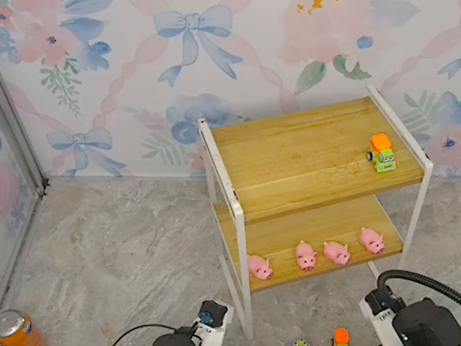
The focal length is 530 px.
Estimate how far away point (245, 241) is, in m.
0.741
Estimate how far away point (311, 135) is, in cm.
83.0
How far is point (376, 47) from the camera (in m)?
1.009
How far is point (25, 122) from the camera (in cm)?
113.3
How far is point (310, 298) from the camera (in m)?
1.033
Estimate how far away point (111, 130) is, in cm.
116.3
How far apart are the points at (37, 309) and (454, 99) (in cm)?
92.7
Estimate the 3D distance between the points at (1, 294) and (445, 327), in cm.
89.1
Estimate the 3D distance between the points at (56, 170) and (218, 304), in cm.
68.5
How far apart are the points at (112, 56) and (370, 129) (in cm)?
52.2
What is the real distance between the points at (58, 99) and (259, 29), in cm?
44.1
